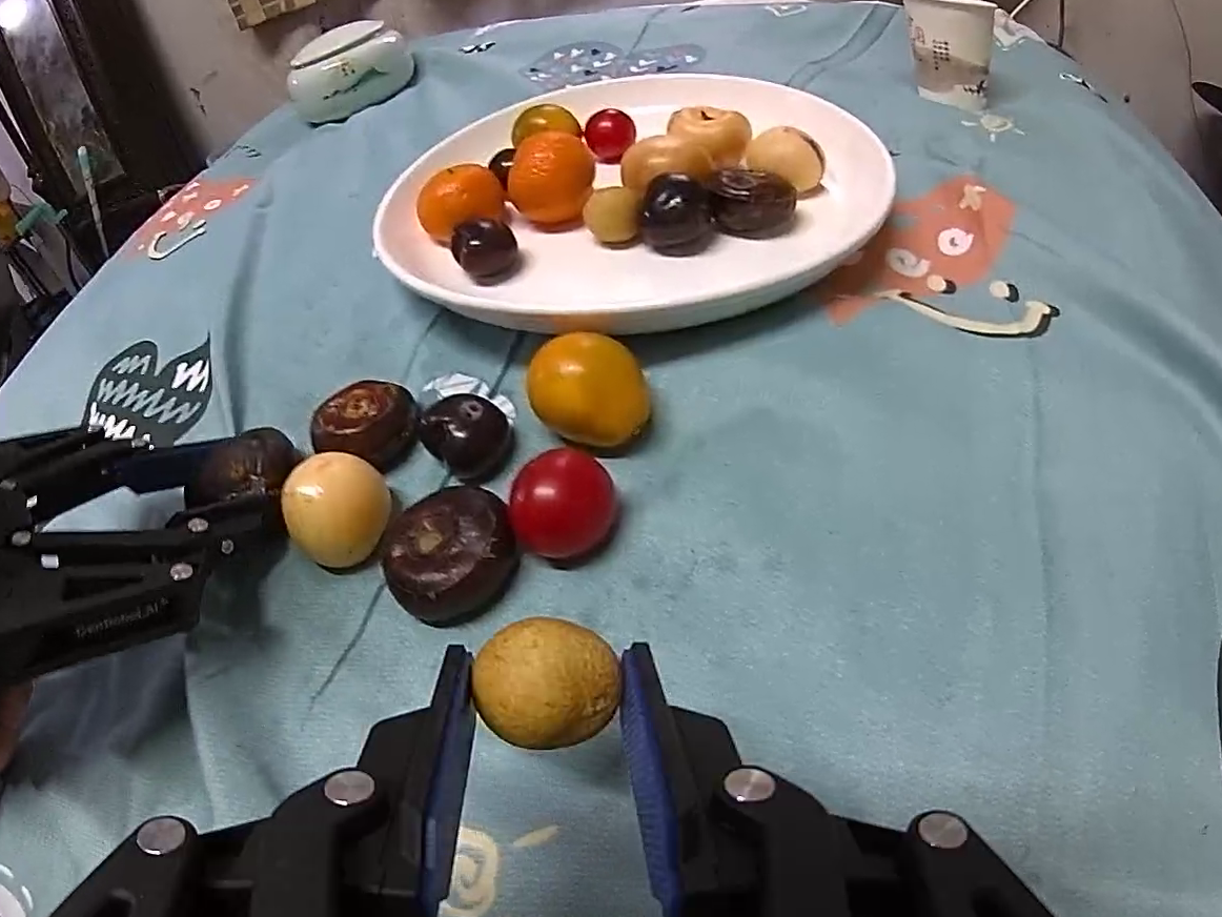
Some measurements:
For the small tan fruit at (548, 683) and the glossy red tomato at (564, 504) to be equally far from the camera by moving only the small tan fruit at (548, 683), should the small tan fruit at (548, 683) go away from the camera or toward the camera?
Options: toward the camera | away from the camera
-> away from the camera
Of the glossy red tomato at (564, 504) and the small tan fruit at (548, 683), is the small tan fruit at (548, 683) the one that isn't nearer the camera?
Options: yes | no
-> no
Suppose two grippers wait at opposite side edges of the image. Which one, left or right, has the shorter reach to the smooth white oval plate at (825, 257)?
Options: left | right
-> right
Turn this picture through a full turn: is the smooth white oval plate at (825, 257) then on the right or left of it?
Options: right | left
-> right
